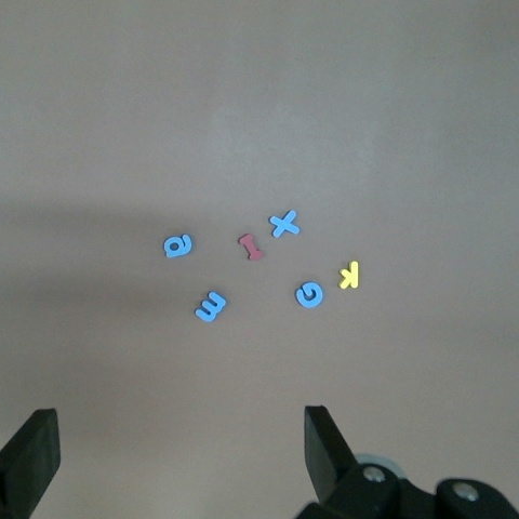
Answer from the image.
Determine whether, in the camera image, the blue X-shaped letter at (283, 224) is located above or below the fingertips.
above
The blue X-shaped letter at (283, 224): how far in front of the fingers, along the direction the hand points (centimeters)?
34.9
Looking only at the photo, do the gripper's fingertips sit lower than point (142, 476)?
no
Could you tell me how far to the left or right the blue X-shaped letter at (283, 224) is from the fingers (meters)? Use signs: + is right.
0.103
